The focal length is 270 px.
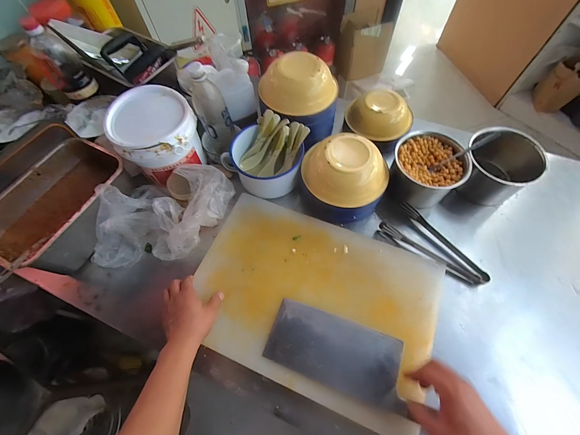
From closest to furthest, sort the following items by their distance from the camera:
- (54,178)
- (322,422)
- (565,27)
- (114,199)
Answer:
1. (322,422)
2. (114,199)
3. (54,178)
4. (565,27)

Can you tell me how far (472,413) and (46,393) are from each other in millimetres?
786

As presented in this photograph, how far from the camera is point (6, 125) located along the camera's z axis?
0.67m

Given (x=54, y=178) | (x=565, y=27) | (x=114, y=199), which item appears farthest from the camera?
(x=565, y=27)

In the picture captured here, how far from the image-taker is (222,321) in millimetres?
517

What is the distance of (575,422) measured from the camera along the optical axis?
45.0 centimetres

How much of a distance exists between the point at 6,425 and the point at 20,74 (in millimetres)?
786

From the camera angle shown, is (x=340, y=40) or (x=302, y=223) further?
(x=340, y=40)

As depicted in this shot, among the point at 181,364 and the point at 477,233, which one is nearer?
the point at 181,364

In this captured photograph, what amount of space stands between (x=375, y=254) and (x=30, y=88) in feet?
3.04

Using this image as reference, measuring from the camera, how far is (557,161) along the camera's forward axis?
687 millimetres

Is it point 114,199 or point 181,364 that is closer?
point 181,364

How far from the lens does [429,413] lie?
37.9 centimetres

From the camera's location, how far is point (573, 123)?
1.65 meters

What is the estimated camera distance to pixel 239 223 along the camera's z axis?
0.61m

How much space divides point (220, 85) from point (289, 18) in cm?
119.1

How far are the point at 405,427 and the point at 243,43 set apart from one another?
67.14 inches

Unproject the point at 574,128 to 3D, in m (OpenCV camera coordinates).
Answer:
(1.779, -0.559, 1.668)

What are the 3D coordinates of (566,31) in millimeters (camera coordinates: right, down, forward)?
(1432, -963, 1382)

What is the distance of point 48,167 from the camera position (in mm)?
563

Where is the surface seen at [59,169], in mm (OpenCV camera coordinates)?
(-501, -105, 579)

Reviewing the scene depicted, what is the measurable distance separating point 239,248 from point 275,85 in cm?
38.1

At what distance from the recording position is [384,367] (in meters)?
0.45
